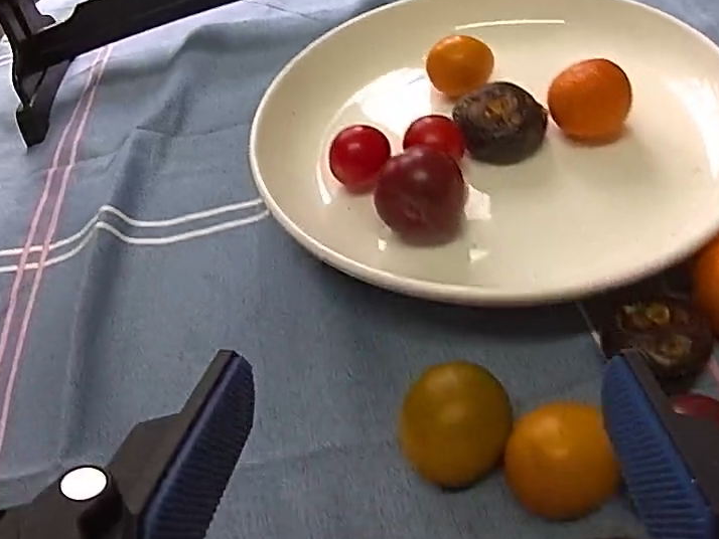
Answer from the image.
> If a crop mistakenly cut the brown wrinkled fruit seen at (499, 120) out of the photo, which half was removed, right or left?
Right
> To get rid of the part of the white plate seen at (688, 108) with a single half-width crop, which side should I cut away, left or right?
Right
